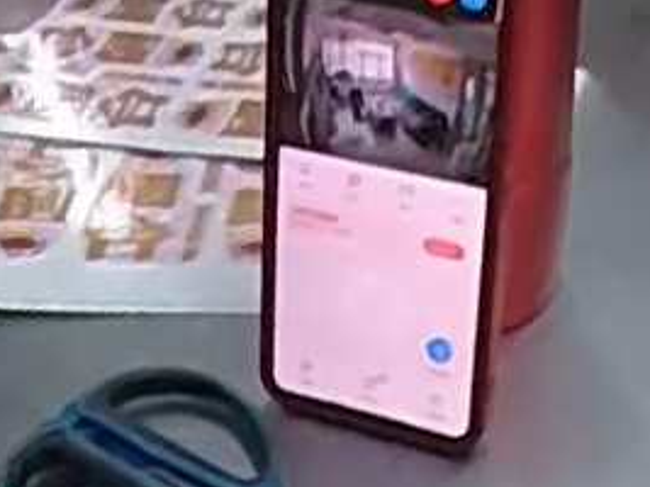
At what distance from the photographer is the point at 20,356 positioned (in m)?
0.565

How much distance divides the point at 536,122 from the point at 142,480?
0.172m

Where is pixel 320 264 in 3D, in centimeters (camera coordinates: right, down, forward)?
(-0.2, 0.7, 51.1)

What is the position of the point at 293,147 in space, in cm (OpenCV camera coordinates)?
(-1.0, -3.1, 49.2)

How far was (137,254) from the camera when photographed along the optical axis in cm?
62.3

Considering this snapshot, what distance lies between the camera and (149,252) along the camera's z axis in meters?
0.627

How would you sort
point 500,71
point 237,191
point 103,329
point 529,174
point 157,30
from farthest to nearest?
point 157,30, point 237,191, point 103,329, point 529,174, point 500,71

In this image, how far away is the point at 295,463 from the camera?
0.509 metres

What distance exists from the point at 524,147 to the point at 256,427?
0.422 feet

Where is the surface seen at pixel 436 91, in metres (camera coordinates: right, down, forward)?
(0.035, -0.047, 0.474)

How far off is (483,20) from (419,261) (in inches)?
3.29

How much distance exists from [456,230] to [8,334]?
0.612 feet

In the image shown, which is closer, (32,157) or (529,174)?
(529,174)

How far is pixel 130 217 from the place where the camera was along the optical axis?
63.9 centimetres

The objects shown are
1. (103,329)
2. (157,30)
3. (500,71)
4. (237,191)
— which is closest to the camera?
(500,71)

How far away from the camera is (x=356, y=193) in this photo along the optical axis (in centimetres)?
49.4

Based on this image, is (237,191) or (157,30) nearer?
(237,191)

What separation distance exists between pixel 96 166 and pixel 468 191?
0.250m

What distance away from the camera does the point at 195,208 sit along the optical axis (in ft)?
2.108

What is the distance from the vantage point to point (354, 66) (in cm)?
47.6

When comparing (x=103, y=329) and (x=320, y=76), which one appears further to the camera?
(x=103, y=329)

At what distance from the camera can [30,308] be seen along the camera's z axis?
59.1 cm

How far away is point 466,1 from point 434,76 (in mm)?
29
